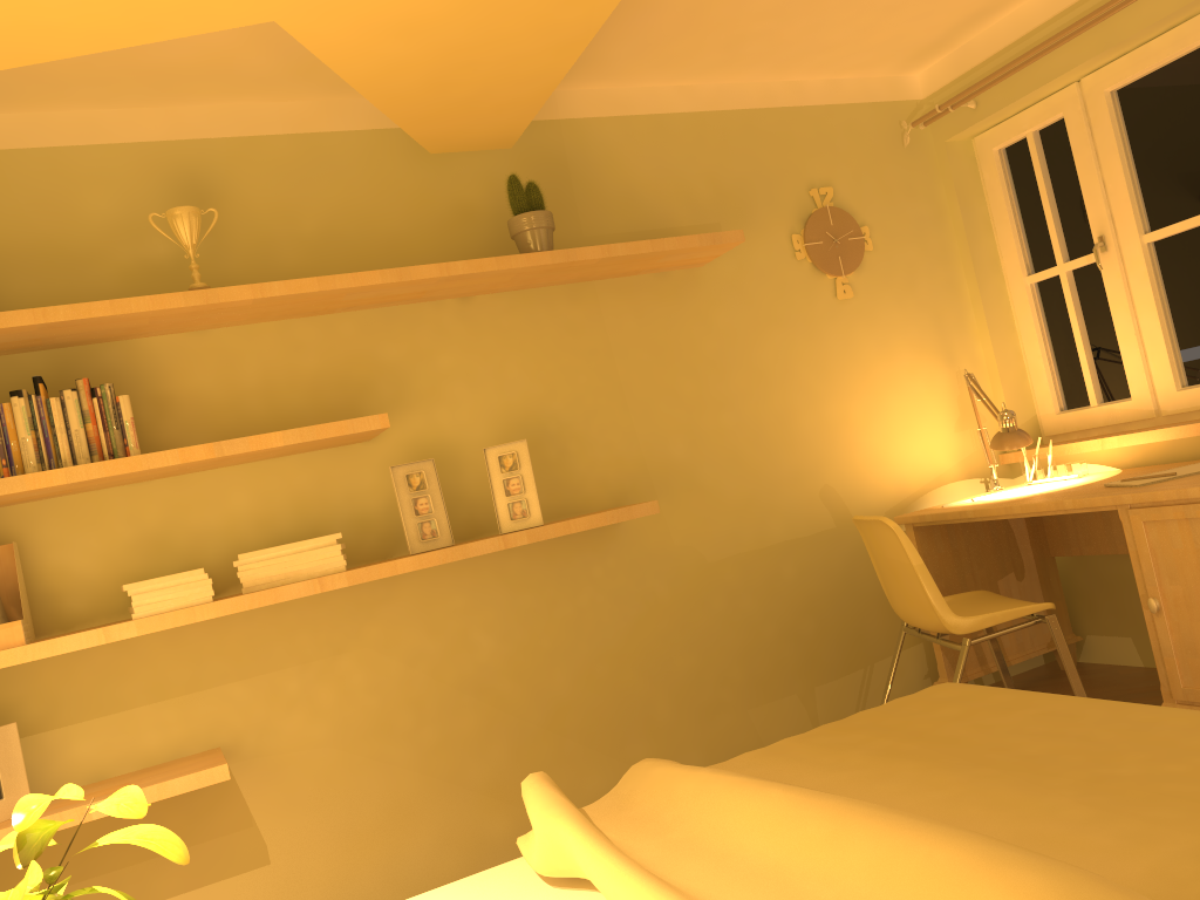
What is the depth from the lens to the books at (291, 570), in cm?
285.2
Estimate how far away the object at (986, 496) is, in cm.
368.2
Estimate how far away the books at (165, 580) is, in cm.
271.8
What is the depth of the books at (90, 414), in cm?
270.9
